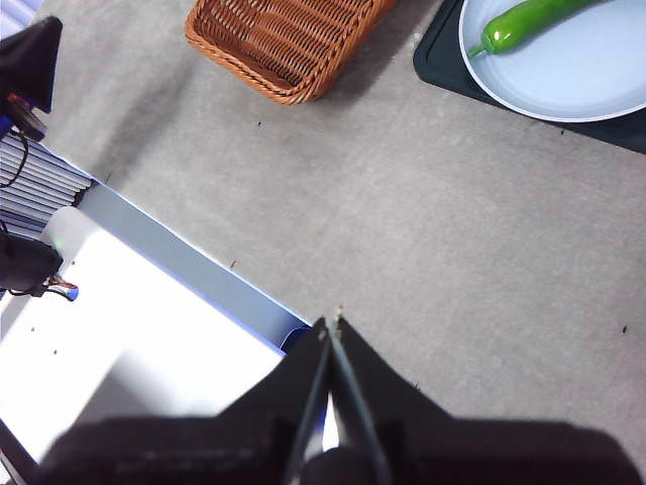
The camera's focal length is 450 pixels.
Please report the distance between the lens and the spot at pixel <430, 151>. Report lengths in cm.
42.3
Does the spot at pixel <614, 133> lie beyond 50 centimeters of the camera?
nope
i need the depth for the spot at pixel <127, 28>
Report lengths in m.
0.623
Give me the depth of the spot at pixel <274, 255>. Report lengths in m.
0.458
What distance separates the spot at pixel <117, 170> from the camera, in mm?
565
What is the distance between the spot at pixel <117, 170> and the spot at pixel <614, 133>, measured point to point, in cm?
52.8
